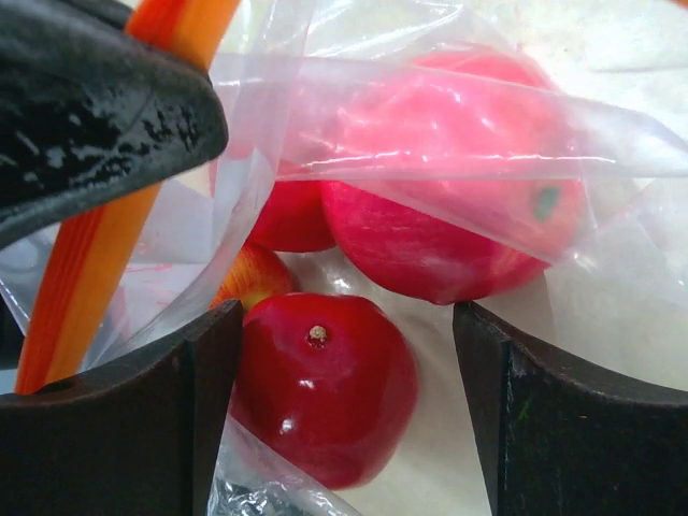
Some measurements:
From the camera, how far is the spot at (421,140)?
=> 0.123m
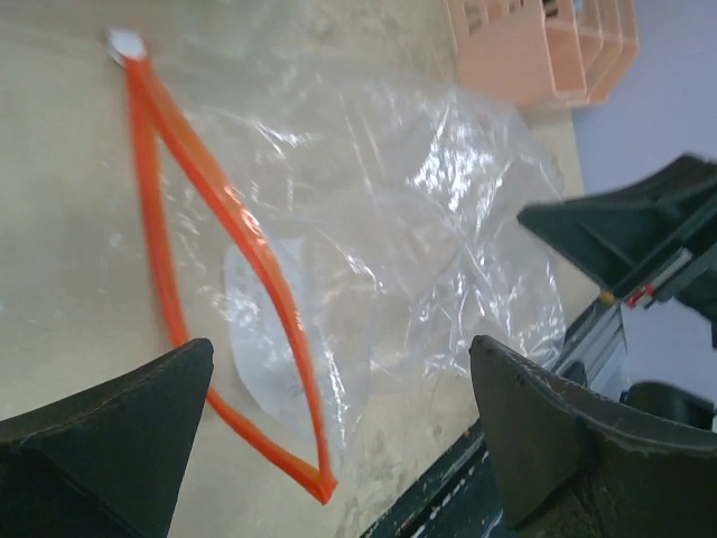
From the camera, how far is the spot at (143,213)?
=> 0.221m
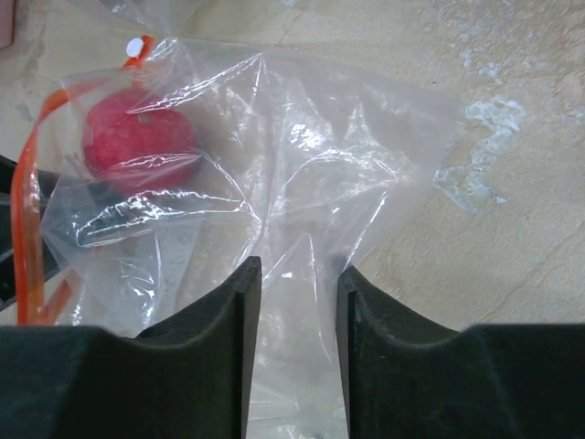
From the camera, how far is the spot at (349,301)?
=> 0.100m
